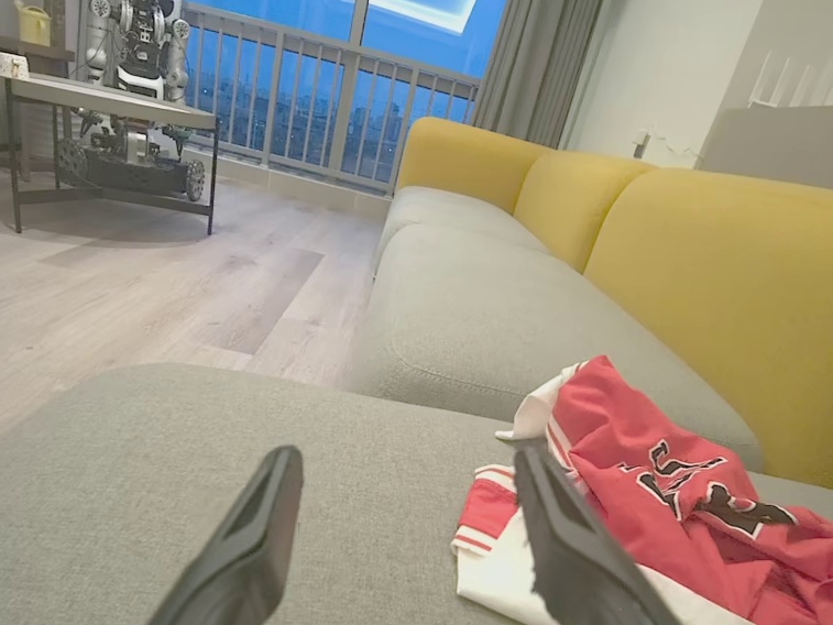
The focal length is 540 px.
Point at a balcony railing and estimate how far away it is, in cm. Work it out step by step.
Position in the image: (317, 95)
Opposite edges: (301, 172), (334, 45)
Span in the image = sqrt((334 - 301)**2 + (172 - 45)**2) = 131 px
Real span ~ 74.6 cm
Depth = focal length * real span / span in the image = 540 * 74.6 / 131 = 307.5 cm
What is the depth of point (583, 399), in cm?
41.5
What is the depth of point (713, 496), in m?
0.352
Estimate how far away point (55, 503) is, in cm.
29.3
